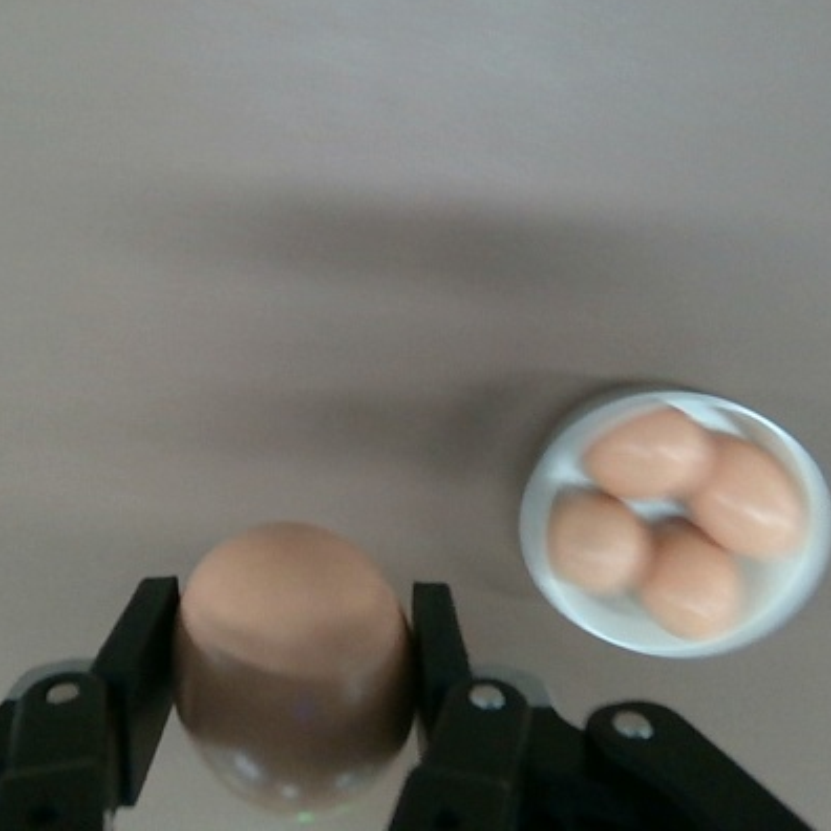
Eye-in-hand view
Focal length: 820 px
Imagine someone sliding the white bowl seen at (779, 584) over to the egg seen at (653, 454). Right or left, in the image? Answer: left
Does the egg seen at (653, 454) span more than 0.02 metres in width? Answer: yep
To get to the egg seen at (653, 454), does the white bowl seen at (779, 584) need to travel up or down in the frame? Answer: up
